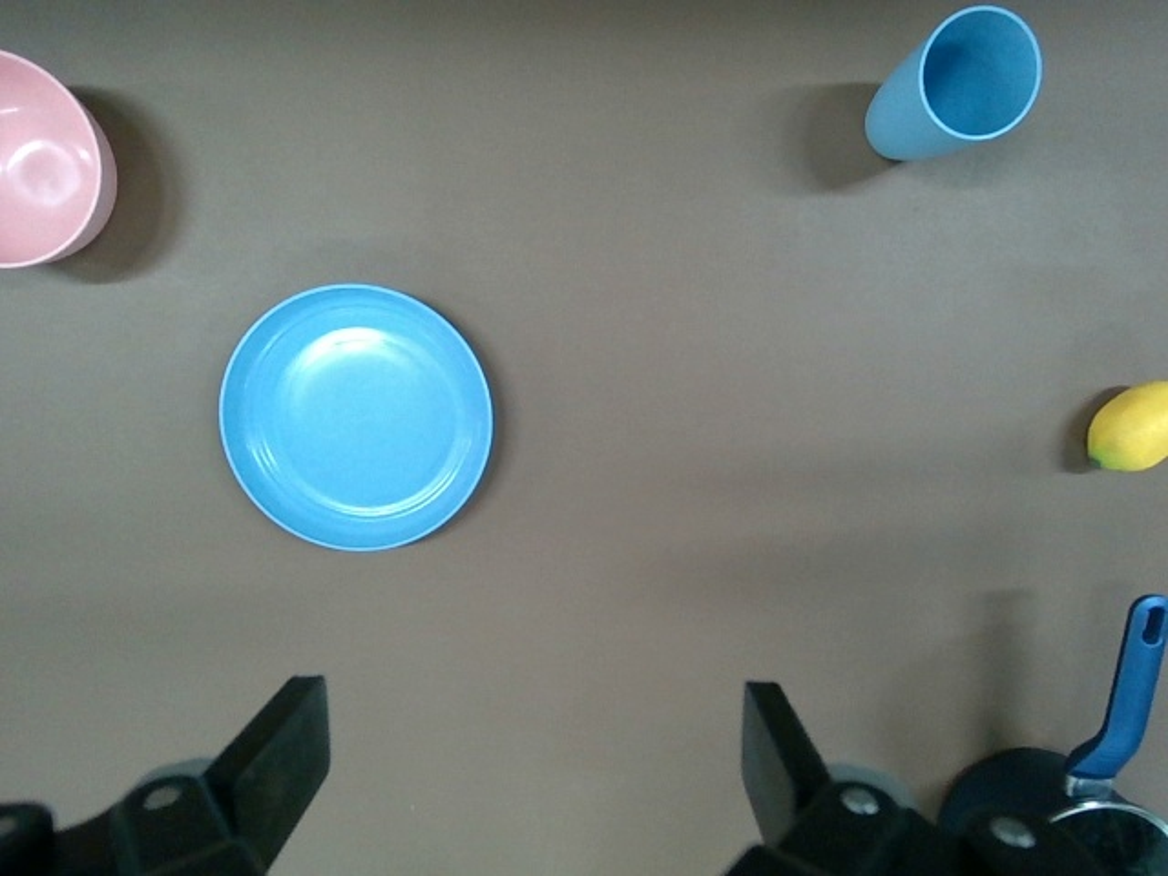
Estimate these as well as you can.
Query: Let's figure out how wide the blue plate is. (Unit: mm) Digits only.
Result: 199
